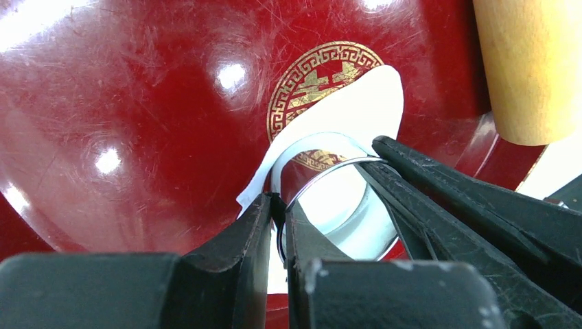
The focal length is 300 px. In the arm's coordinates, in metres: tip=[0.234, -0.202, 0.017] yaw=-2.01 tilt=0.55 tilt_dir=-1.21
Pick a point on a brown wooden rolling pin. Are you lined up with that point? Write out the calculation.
Brown wooden rolling pin: pixel (530, 29)
Going straight down, the gripper lands at: (270, 189)
Gap right in the picture ≈ 0.109 m
Gap up in the picture ≈ 0.079 m
Picture right, in the arm's axes = (cos(yaw), sin(yaw)) = (cos(-2.01), sin(-2.01)) = (-0.425, -0.905)
Picture up, in the arm's axes = (-sin(yaw), cos(yaw)) = (0.905, -0.425)
Move = gap right × picture right + gap up × picture up = 0.109 × (-0.425, -0.905) + 0.079 × (0.905, -0.425) = (0.025, -0.132) m
Target = tip + move = (0.234, -0.202) + (0.025, -0.132) = (0.259, -0.334) m
Length of the move = √(0.025² + (-0.132)²) = 0.134 m
Lined up (within 0.02 m)? 0.134 ≥ 0.02, so no
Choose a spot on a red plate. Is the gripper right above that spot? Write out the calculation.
Red plate: pixel (144, 82)
Going straight down, the gripper lands at: (270, 189)
Gap right in the picture ≈ -0.050 m
Gap up in the picture ≈ 0.062 m
Picture right, in the arm's axes = (cos(yaw), sin(yaw)) = (cos(-2.01), sin(-2.01)) = (-0.425, -0.905)
Picture up, in the arm's axes = (-sin(yaw), cos(yaw)) = (0.905, -0.425)
Move = gap right × picture right + gap up × picture up = -0.050 × (-0.425, -0.905) + 0.062 × (0.905, -0.425) = (0.077, 0.019) m
Target = tip + move = (0.234, -0.202) + (0.077, 0.019) = (0.311, -0.183) m
Length of the move = √(0.077² + 0.019²) = 0.079 m
Lined up (within 0.02 m)? 0.079 ≥ 0.02, so no
